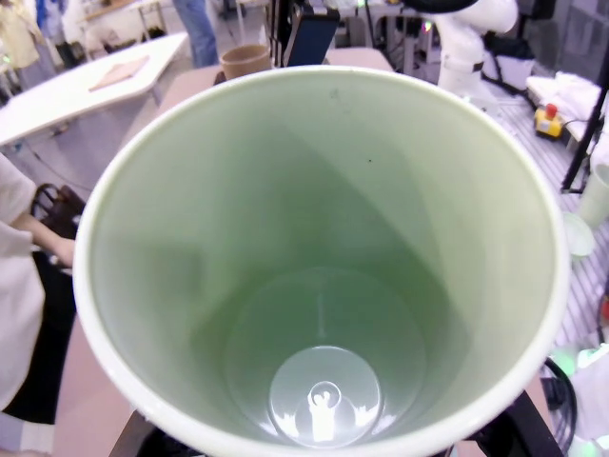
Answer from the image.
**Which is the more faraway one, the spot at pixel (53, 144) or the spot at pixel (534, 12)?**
The spot at pixel (53, 144)

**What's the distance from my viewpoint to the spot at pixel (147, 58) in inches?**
43.6in

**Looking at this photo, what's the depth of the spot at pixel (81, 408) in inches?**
12.8in

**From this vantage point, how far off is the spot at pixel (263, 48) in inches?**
20.2in

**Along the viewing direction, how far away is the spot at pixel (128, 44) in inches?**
141.1in

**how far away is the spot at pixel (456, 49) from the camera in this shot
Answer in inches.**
27.9in

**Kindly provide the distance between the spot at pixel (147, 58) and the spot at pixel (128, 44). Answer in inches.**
143.3in

